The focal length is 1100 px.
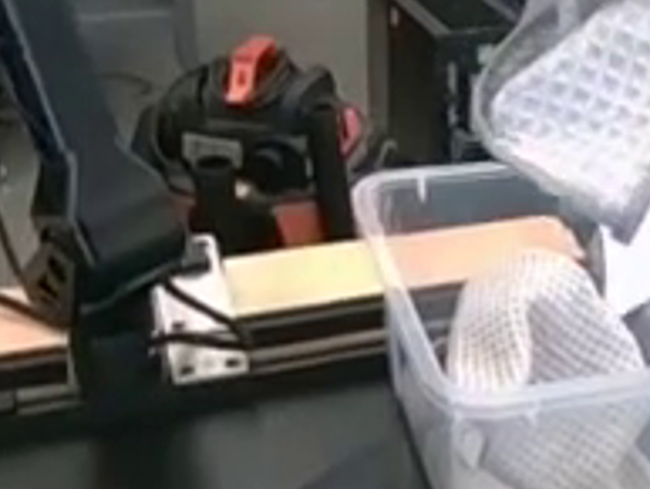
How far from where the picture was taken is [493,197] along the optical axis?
747 millimetres

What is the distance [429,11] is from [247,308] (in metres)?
1.72

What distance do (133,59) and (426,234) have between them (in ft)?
8.56

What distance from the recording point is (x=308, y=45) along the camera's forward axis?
11.875 feet

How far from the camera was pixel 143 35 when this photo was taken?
3.35 metres

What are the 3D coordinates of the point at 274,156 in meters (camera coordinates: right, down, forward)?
(-0.076, -0.146, 1.907)

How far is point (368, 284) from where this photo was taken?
888 millimetres

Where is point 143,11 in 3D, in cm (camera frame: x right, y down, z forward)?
(-47.9, -63.8, 320.3)

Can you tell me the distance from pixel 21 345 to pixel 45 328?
0.03 metres

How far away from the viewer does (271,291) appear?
34.75 inches

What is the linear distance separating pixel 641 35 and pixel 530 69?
0.121 ft

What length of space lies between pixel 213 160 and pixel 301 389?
1.17 m

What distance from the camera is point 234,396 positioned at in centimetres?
77.8

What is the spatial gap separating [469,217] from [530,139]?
0.43m

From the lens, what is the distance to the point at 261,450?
73.0 cm

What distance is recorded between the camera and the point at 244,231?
1.95 metres

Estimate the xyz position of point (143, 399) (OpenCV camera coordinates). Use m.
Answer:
(-0.117, 0.105, 0.766)

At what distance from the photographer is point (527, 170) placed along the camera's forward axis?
1.075 ft
